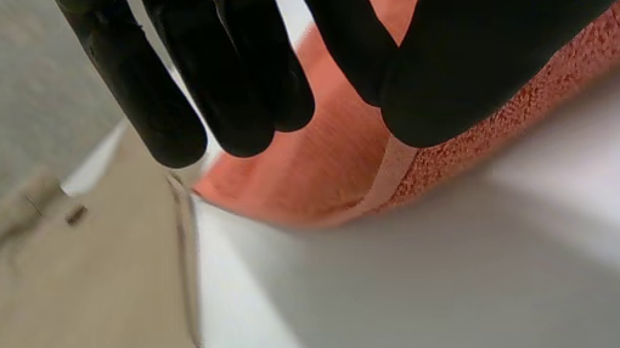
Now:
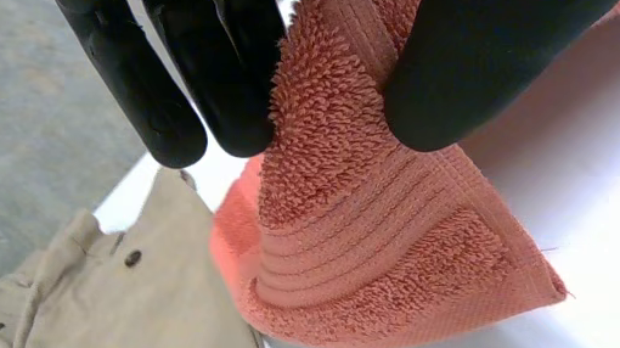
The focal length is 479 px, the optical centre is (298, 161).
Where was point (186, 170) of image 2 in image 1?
hidden
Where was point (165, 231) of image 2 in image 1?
[117, 184]
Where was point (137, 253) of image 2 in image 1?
[82, 209]
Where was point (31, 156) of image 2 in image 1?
[1, 112]
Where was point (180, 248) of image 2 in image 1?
[127, 202]
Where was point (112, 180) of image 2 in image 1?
[92, 144]
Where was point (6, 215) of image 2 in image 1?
out of view
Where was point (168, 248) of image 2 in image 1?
[115, 202]
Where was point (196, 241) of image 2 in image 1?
[146, 193]
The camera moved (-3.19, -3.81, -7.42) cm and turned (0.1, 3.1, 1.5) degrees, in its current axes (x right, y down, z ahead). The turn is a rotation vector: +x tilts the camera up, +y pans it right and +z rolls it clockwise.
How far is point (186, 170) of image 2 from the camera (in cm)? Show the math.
Match in image 1: hidden, so can't triangulate
Estimated depth ≈ 49.6 cm
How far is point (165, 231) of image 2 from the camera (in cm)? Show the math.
Match in image 1: (117, 184)
Lens distortion: small
Corrected for the turn = (117, 184) rotated by (-0.1, -3.1, -1.5) degrees = (87, 191)
Disparity in x = 87 - 165 = -78 px
Pixels from centre = 87 - 298 = -211 px
Depth = (focal length · move right - pixels from centre · move ahead) / disparity = (479 · (-3.19) - (-211) · (-7.42)) / (-78) = (-1528.01 - 1565.62) / (-78) = -3093.63 / (-78) = 39.7 cm
